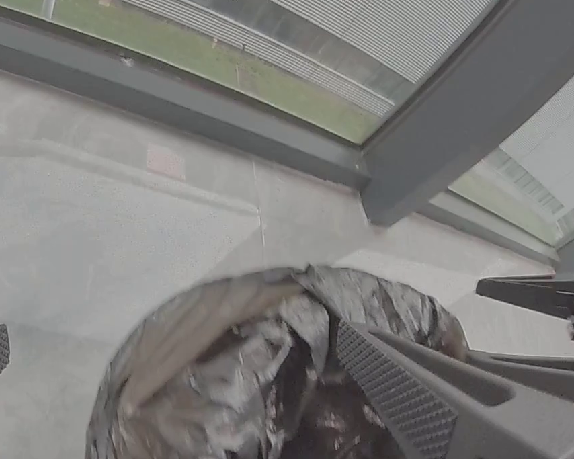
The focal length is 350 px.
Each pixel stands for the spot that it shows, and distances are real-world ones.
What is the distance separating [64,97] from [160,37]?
0.588 feet

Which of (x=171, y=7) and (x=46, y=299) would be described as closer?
(x=46, y=299)

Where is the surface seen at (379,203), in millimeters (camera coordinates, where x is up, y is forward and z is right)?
(45, 707, 181)

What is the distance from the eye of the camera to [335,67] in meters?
0.584

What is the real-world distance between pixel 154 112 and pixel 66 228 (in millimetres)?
240

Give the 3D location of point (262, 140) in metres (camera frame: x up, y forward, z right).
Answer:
(0.148, 0.587, -0.038)

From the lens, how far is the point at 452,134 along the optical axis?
1.957 ft

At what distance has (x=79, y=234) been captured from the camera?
0.344m

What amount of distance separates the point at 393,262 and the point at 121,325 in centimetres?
53.0

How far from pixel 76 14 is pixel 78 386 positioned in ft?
1.644

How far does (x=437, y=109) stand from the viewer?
2.047 ft

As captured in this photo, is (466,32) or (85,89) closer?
(85,89)

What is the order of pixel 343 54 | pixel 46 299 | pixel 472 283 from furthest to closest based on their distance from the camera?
pixel 472 283
pixel 343 54
pixel 46 299

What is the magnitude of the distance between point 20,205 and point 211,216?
252mm

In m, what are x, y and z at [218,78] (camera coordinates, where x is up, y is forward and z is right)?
(0.254, 0.552, -0.106)

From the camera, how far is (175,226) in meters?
0.435

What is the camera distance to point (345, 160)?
27.66 inches

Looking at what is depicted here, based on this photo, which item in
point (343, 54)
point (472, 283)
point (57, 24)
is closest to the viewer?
point (57, 24)

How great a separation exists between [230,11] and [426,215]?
0.680 metres

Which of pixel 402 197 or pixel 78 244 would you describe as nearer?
pixel 78 244

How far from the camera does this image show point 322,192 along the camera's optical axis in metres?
0.683

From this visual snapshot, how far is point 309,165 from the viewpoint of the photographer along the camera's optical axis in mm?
660

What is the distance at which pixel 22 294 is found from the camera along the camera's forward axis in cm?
27.7
